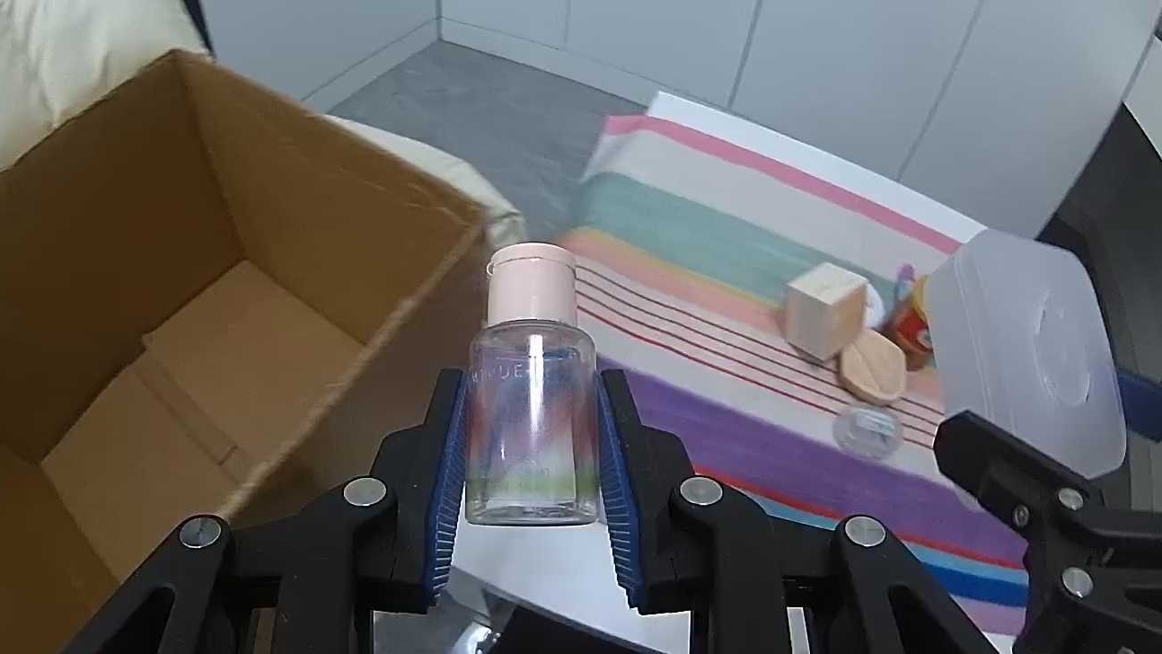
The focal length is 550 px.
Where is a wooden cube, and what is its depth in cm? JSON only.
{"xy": [822, 299], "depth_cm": 35.1}
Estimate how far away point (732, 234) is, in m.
0.473
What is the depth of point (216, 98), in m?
0.318
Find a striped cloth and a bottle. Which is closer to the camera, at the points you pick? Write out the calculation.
Striped cloth: pixel (691, 234), depth ≈ 46.8 cm
Bottle: pixel (532, 470), depth ≈ 10.3 cm
Depths: 10.3 < 46.8
Closer: bottle
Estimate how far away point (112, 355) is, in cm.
35.7
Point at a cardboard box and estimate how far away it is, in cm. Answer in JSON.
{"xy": [198, 304], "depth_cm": 42.2}
